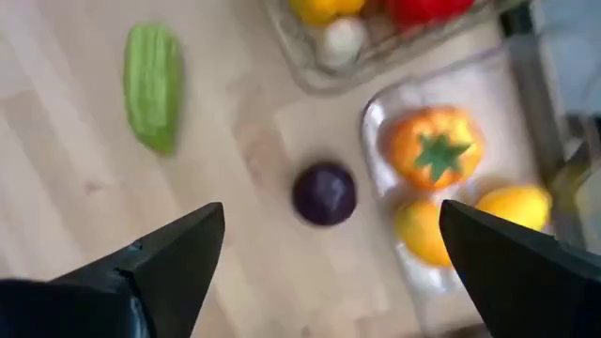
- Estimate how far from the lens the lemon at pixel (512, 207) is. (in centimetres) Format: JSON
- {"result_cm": 28.5}
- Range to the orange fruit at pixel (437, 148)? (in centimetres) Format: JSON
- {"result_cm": 26.0}
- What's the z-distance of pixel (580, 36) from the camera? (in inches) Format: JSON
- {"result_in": 11.1}
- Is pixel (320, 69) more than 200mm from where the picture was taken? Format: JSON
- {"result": true}
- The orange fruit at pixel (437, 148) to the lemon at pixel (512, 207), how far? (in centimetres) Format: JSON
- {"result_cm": 10.1}
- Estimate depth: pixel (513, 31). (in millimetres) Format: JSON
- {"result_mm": 296}
